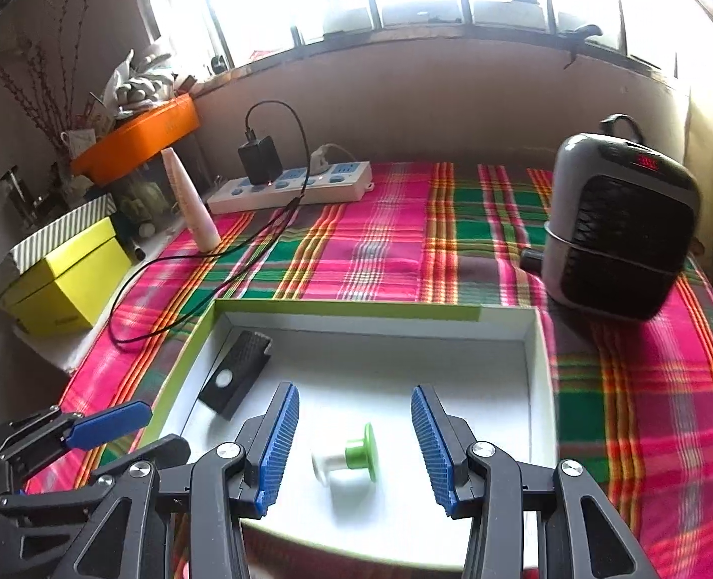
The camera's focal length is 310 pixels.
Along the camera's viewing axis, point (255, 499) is 6 centimeters out.
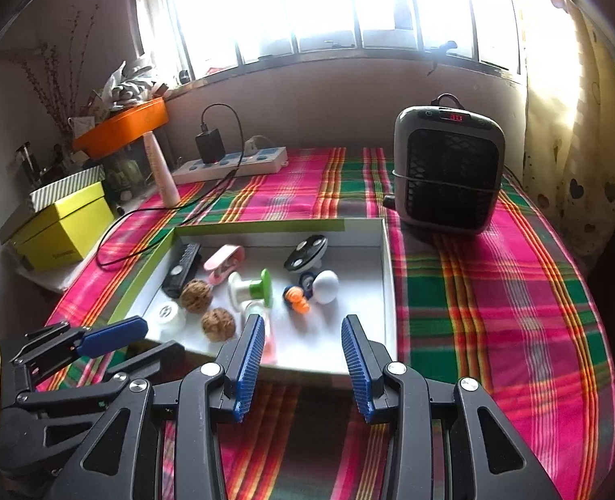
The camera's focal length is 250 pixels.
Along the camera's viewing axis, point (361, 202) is 31 centimeters out.
